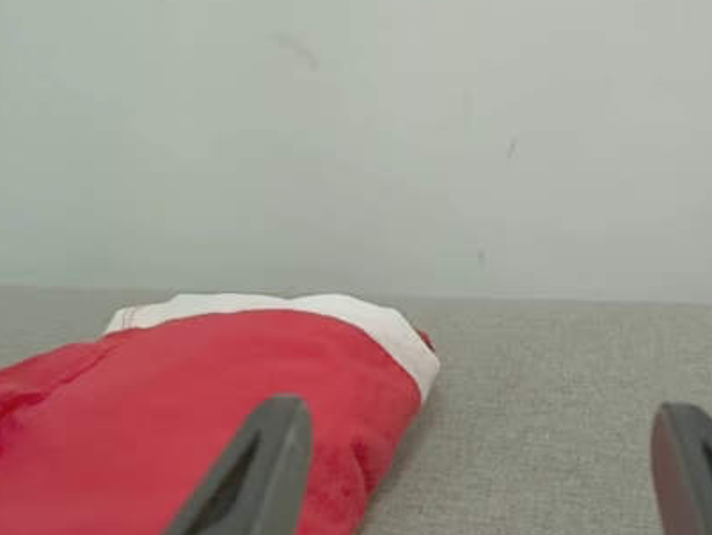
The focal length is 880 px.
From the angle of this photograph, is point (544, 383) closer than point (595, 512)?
No

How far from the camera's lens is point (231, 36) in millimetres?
707

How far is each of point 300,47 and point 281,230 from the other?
0.512 feet

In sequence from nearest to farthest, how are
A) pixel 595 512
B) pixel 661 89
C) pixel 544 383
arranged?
pixel 595 512 < pixel 544 383 < pixel 661 89

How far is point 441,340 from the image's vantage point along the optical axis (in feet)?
1.37

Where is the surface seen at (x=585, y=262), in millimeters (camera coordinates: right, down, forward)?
(187, -6, 700)

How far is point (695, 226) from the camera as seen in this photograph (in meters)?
0.66

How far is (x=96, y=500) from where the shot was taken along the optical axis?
0.893ft

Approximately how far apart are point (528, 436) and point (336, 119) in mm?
429

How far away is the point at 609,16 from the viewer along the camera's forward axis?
2.023ft

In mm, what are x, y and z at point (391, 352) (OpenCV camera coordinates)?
(13, 32, 331)

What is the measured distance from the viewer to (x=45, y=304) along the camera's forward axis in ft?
1.71

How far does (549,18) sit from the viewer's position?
0.63 metres

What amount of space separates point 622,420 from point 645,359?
0.179ft

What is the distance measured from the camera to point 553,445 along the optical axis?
1.061ft

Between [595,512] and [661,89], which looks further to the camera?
[661,89]

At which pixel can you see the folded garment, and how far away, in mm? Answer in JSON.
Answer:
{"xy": [119, 461], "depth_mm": 284}

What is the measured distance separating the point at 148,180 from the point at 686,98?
44.8 cm
